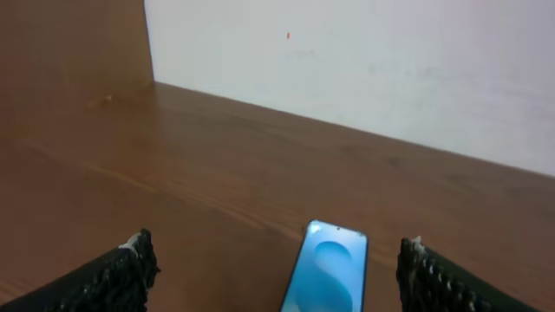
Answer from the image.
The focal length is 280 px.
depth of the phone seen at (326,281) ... 29.3 centimetres.
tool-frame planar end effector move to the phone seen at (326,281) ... 4.9 centimetres to the right; 17.4 centimetres down.
